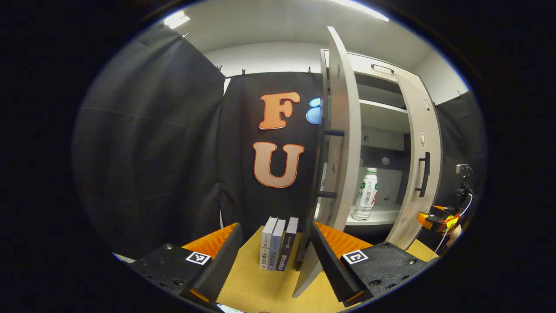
How far would I have to move to get from the surface at 215,217 to the surface at 195,168 in a straight line (centimeters)?
=> My estimate is 38.2 centimeters.
How far would I have to move to get from the surface at 361,168 to the surface at 242,217 in a straight line (centimeters)?
=> My estimate is 83.8 centimeters.
How far would I have to move to get from the surface at 161,123 to the surface at 384,164 in a straight line (centimeters)?
=> My estimate is 107.8 centimeters.
The surface at 195,168 and the surface at 384,164: which one is nearer to the camera?
=> It looks like the surface at 384,164 is nearer.
Need depth of the surface at 161,123 from the camera. Measure in centimeters.
=> Close to 42.2 centimeters.
depth from camera for the surface at 361,168
Measure in centimeters.
=> Looks like 59.4 centimeters.
